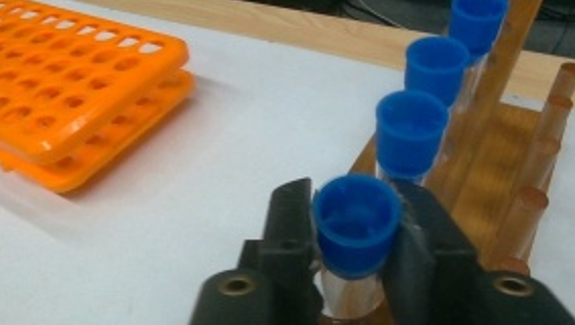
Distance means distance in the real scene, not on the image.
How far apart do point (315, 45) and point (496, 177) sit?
23.8 centimetres

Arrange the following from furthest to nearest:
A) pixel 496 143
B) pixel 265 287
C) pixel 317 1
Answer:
pixel 317 1, pixel 496 143, pixel 265 287

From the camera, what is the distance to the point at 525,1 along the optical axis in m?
0.215

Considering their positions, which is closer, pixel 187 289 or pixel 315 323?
pixel 315 323

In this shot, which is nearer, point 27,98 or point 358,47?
point 27,98

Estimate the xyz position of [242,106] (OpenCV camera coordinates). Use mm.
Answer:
(-32, -40, 324)

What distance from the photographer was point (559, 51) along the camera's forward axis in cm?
142.5

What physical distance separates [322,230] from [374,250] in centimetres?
1.1

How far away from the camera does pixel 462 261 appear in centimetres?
6.9

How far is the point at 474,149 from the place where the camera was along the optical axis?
14.8 centimetres

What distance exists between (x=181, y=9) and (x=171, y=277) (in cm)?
36.6

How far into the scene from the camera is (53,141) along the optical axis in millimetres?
242

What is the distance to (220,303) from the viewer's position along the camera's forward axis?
0.212 feet

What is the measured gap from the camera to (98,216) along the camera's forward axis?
26.1 cm

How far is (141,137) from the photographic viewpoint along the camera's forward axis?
31.0 cm

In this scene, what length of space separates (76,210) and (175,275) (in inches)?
3.39

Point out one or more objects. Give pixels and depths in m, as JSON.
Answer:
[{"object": "wooden rack", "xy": [484, 169], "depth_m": 0.232}]

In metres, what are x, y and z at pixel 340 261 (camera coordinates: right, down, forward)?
(0.010, 0.019, 0.083)
